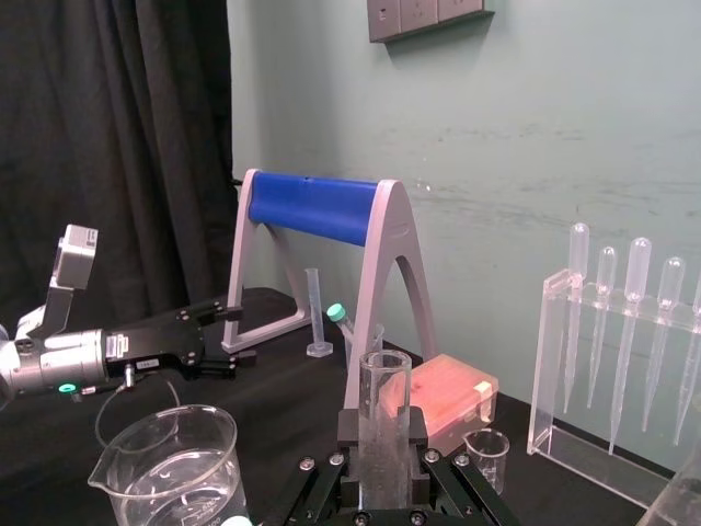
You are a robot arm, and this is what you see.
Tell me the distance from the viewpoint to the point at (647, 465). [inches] Roughly 16.1 in.
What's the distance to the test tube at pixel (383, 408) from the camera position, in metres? It's 0.142 m away.
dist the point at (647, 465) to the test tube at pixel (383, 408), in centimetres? Around 40.6 cm, point to point.
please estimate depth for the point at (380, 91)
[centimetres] Roughly 90.6 cm from the viewpoint.
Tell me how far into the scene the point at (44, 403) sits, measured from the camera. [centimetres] 57.3 cm, roughly.
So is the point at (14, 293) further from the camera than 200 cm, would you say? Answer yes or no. No
